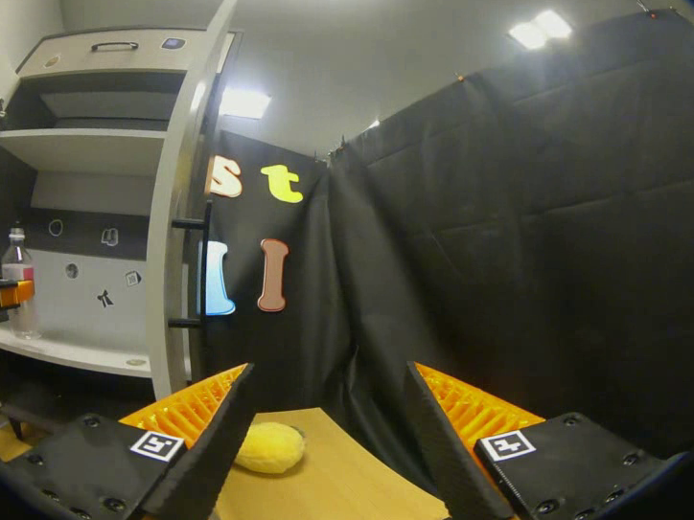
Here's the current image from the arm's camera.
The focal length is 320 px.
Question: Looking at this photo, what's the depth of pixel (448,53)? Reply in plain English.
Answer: From the viewpoint of this photo, pixel (448,53) is 182 cm away.

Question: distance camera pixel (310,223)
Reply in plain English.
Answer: Relative to the camera, pixel (310,223) sits at a depth of 138 cm.

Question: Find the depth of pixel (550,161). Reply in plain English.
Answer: Looking through the camera, pixel (550,161) is about 65 cm away.

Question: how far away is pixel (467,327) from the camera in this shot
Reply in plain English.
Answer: In this image, the depth of pixel (467,327) is roughly 87 cm.

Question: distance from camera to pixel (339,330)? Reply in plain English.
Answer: The distance between the lens and pixel (339,330) is 124 cm.

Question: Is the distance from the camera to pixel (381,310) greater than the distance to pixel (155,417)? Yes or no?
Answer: yes

